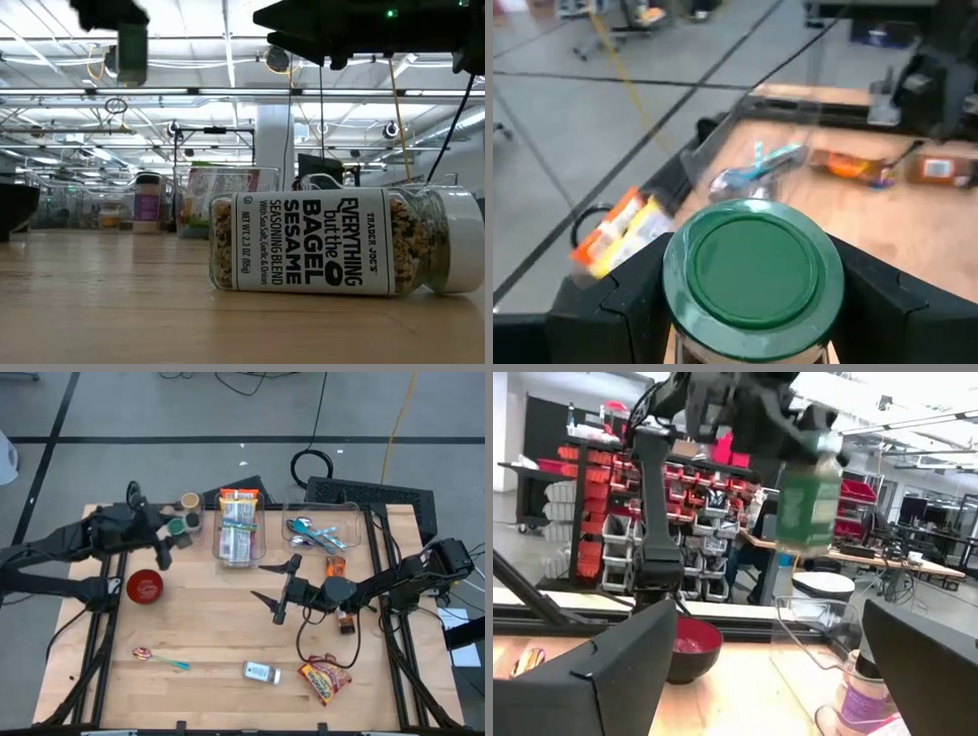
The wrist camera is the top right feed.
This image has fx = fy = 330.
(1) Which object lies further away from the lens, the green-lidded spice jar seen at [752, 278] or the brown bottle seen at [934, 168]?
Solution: brown bottle
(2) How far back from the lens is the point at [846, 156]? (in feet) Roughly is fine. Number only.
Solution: 2
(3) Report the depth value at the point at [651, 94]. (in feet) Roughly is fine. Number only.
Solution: 9
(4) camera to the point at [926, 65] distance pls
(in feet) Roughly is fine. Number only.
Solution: 1
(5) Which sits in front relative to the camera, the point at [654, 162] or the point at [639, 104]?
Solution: point at [654, 162]
